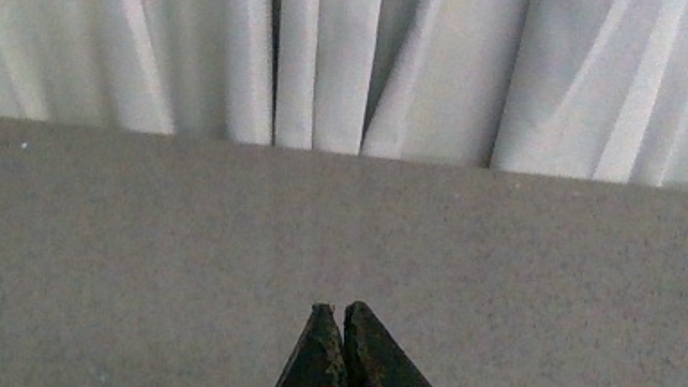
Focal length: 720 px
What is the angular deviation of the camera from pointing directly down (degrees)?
54
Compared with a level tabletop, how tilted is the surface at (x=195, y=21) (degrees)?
88
